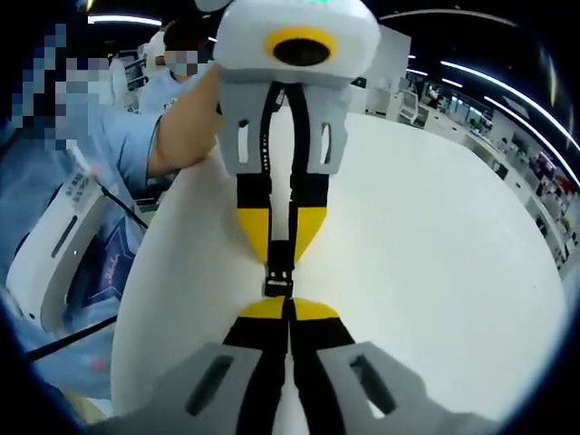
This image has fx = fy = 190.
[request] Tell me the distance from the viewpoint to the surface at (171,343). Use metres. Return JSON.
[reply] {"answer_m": 0.097}
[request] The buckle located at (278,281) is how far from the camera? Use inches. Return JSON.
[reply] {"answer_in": 5.5}
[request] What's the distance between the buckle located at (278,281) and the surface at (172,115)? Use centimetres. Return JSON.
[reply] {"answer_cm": 24.6}
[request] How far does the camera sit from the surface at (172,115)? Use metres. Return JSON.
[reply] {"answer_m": 0.196}
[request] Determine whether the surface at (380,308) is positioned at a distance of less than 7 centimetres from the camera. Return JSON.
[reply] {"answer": false}
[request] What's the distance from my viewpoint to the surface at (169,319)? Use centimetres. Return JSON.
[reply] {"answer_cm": 10.9}
